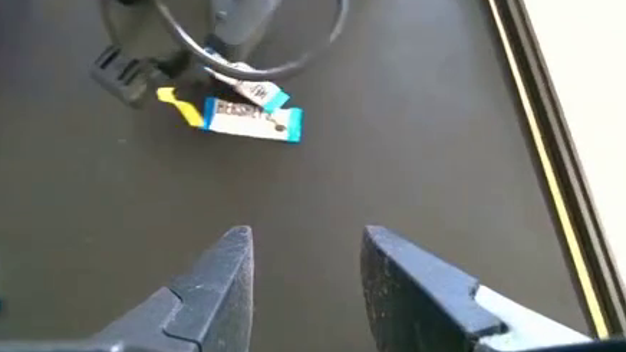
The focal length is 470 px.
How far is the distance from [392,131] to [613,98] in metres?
1.436

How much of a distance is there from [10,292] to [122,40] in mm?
269

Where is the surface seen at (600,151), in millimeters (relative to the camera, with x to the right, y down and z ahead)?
(903, -78, 1546)

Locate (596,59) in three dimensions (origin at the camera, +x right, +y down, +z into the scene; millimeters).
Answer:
(922, -381, 1593)

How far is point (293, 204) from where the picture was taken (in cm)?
44.3

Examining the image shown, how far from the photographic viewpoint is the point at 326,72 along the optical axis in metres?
0.470

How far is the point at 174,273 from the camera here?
0.412 metres

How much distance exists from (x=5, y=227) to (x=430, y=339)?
42.8 cm

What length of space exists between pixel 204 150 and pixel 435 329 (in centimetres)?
38.4

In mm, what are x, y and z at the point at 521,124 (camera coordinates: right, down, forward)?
(217, -54, 507)

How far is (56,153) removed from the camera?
0.405m

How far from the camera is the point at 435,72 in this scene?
0.495 meters

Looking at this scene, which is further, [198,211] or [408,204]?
[408,204]

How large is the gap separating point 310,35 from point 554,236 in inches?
12.62

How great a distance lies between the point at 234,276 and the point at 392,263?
0.095ft

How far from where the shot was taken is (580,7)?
5.287 ft

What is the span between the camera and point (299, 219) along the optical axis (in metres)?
0.443

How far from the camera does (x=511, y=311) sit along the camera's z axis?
0.228 ft

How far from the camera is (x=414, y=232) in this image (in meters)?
0.465

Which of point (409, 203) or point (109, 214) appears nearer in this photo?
point (109, 214)
